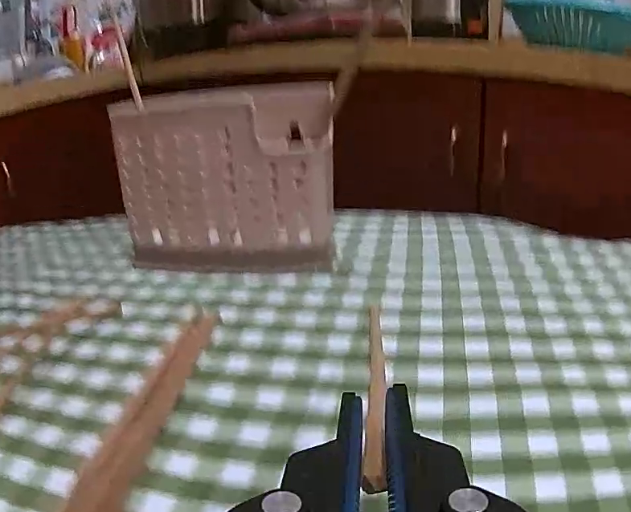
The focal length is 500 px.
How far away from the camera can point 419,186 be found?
723 mm

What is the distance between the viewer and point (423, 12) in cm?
81.6

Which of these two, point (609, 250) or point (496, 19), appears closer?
point (609, 250)

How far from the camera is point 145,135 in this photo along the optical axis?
378 millimetres

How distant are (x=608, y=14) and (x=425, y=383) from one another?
0.787m

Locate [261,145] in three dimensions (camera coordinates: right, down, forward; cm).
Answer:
(-4.1, -8.3, 36.5)

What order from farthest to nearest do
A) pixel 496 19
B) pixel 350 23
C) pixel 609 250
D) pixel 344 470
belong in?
pixel 350 23, pixel 496 19, pixel 609 250, pixel 344 470

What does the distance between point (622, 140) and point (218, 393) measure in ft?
1.846

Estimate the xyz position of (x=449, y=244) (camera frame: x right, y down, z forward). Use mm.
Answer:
(125, -12, 450)

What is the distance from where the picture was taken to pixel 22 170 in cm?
79.3

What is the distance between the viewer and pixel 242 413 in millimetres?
255

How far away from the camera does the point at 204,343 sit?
1.036ft

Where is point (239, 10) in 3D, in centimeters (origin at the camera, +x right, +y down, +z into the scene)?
(-19.5, -59.6, 108.4)

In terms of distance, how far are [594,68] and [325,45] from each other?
395mm

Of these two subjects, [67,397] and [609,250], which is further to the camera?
[609,250]

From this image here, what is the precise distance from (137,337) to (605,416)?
304 mm

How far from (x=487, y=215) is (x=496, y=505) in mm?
651

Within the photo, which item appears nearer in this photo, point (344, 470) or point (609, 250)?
point (344, 470)

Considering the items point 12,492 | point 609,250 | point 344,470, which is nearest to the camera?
point 344,470

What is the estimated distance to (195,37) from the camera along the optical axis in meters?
1.042

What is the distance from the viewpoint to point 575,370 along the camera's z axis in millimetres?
262

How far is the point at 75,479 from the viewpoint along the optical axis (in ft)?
0.679

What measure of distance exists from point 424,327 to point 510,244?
173mm
